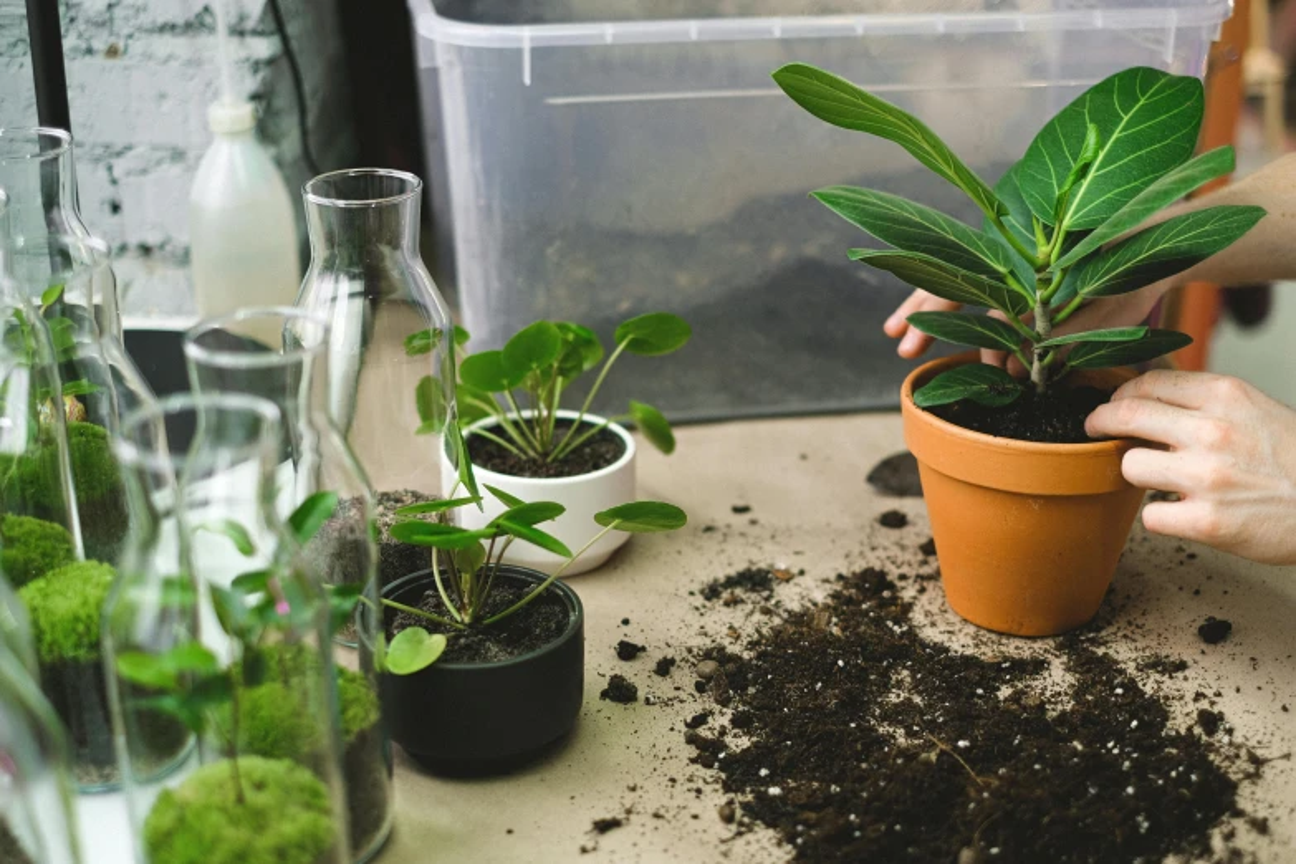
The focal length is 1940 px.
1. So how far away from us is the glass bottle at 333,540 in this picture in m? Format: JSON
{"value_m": 1.03}
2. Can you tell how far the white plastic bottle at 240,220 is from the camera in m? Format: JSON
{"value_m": 1.46}
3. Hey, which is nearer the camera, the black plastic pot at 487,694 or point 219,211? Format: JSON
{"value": "black plastic pot at 487,694"}
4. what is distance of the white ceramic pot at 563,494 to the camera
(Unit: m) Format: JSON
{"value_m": 1.21}
